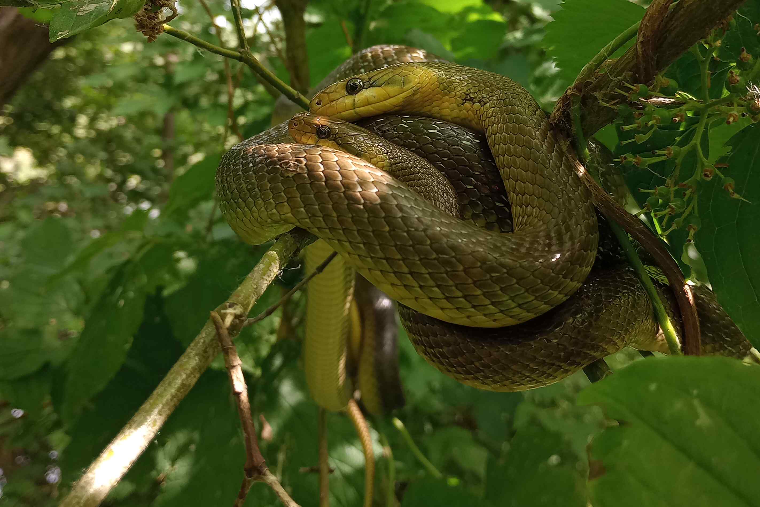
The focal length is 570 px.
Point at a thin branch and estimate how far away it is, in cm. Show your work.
Location: (650, 248)
Edges: (568, 140), (700, 347)
Span in pixels = sqrt((700 - 568)^2 + (347 - 140)^2) = 246 px
Physical span: about 7.9 cm
Depth = focal length * physical span / span in pixels = 570 * 7.9 / 246 = 18.3 cm
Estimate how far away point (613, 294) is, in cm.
19.7
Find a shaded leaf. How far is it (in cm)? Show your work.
Location: (112, 328)
Edges: (62, 416), (159, 244)
Span in pixels = sqrt((159 - 62)^2 + (416 - 244)^2) = 197 px
Physical span: about 9.7 cm
Depth = focal length * physical span / span in pixels = 570 * 9.7 / 197 = 28.1 cm
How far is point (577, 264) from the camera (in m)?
0.183
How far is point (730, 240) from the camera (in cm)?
18.0
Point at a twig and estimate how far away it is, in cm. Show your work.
Location: (636, 267)
Edges: (577, 96), (673, 353)
Span in pixels = sqrt((673 - 577)^2 + (353 - 96)^2) = 274 px
Physical span: about 8.9 cm
Depth = focal length * physical span / span in pixels = 570 * 8.9 / 274 = 18.5 cm
